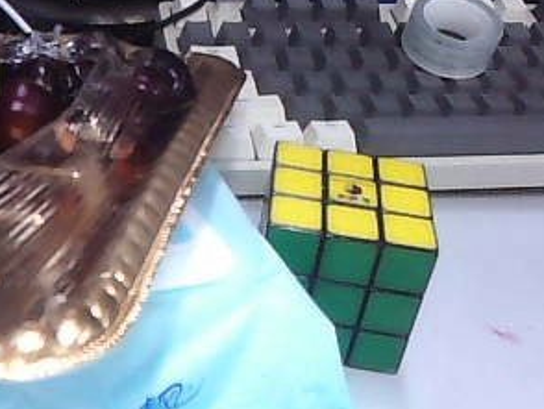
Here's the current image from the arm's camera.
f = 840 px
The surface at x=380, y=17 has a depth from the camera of 45.9 cm.
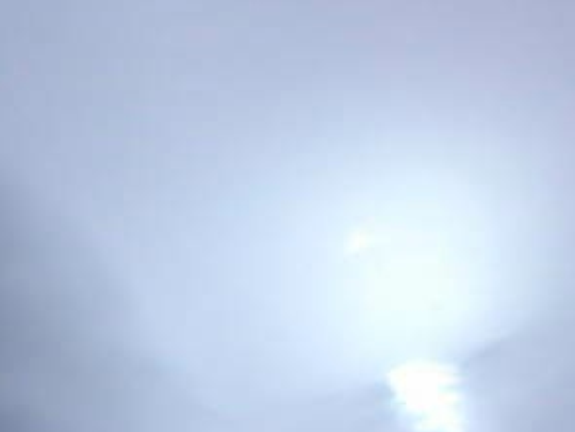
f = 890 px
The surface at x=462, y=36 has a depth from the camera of 17.2 cm.
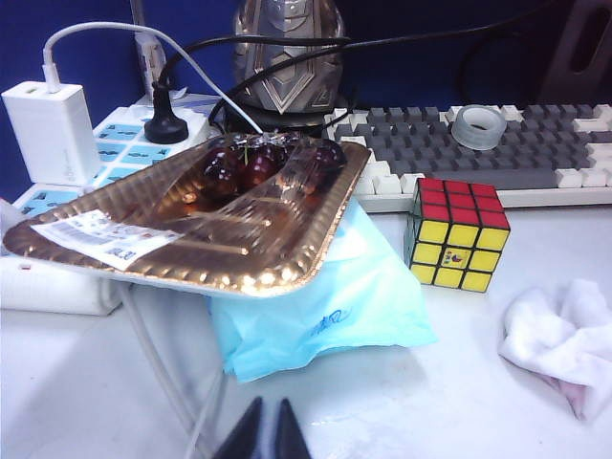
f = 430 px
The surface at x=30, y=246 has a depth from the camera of 17.8 cm.
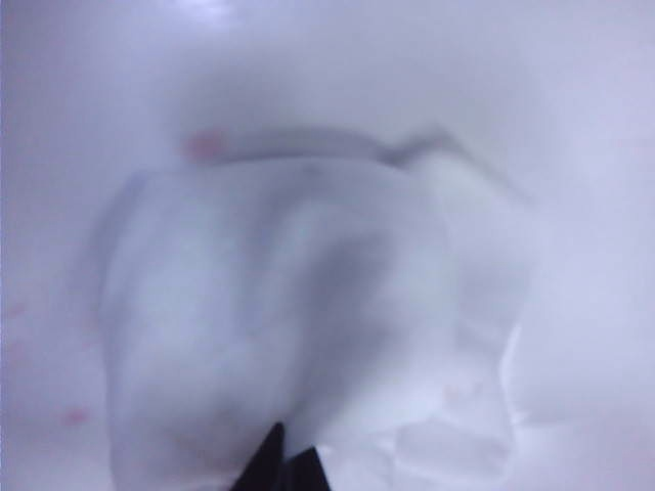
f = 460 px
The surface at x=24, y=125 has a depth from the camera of 9.6 cm.
